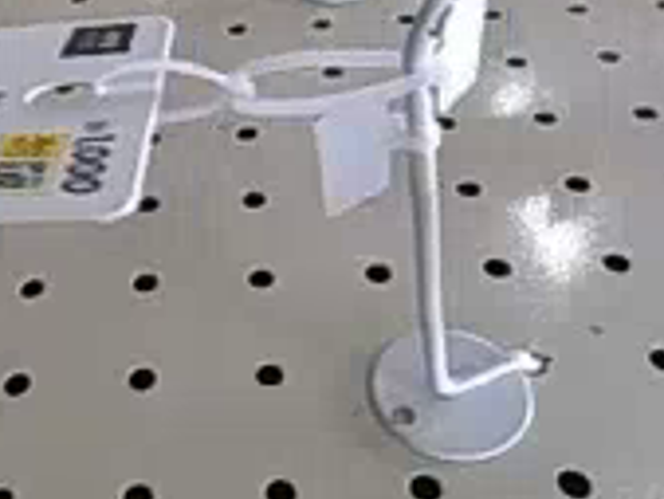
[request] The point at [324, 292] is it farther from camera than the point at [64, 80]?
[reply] Yep
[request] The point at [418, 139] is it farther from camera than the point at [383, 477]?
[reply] Nope
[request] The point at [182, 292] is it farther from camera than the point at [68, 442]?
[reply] Yep
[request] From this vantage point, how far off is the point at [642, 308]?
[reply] Depth: 0.216m.
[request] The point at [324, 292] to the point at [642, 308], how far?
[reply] About 0.073m.
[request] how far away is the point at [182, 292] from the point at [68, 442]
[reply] It's about 0.048m.
